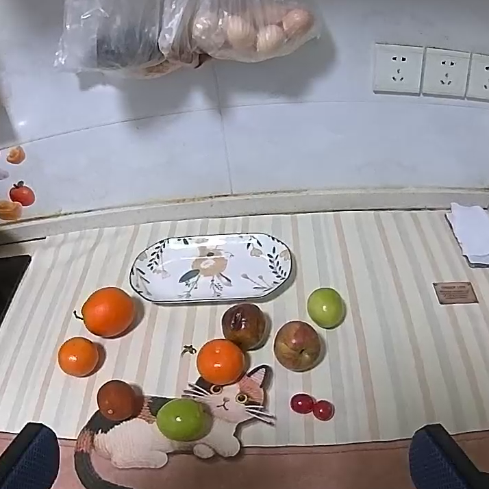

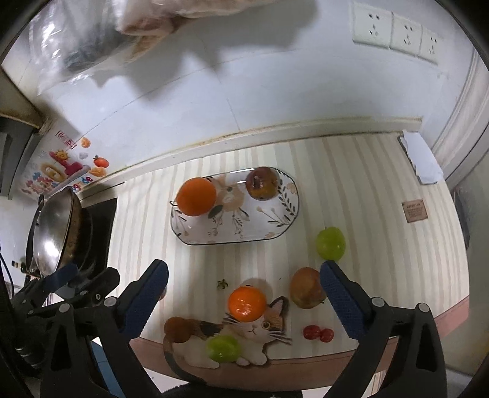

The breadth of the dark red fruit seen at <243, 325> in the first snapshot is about 0.07 m.
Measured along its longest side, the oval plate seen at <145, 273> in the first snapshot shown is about 0.29 m.
